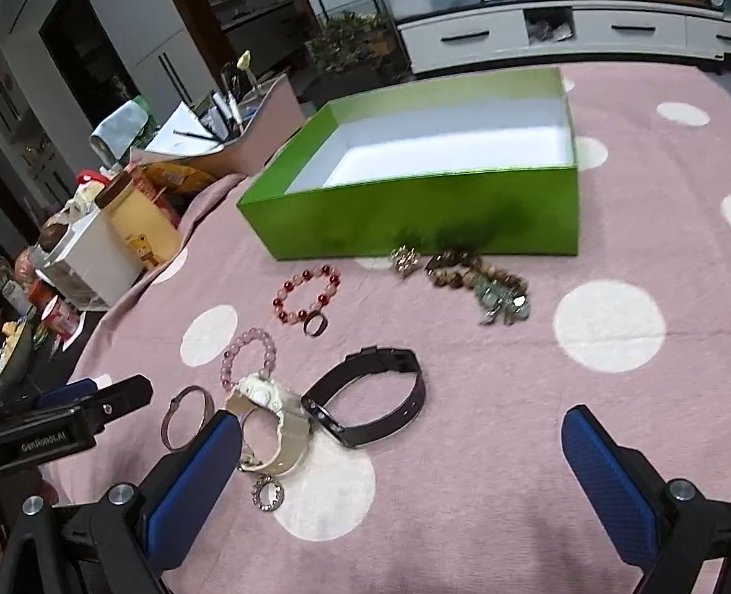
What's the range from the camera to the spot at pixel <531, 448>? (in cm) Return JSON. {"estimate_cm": 17.4}
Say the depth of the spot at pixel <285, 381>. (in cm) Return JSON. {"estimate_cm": 26.8}
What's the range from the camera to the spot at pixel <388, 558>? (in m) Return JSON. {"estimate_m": 0.164}
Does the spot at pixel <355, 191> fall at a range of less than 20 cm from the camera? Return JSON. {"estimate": false}
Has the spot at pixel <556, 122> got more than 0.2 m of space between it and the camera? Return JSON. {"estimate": true}
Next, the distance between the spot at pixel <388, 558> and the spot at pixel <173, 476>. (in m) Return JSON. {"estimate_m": 0.140}
